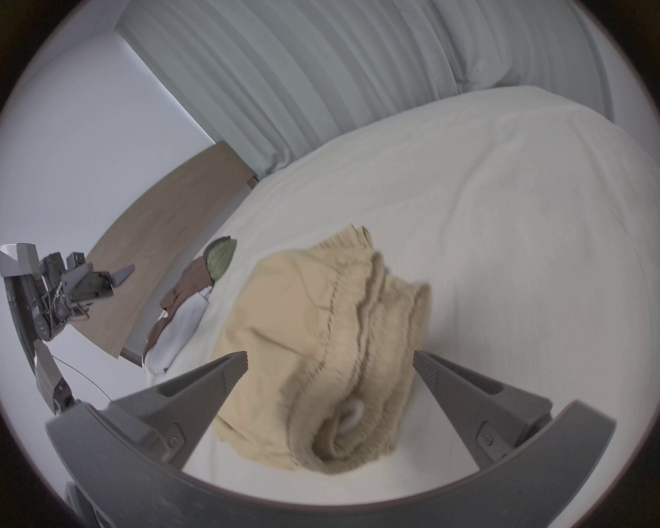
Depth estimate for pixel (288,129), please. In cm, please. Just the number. 99.6
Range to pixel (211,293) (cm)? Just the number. 42.9
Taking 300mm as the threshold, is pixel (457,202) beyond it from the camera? no
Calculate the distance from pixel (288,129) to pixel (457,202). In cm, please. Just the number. 123.6
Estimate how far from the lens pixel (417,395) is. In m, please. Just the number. 0.100
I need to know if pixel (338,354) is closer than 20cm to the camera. yes
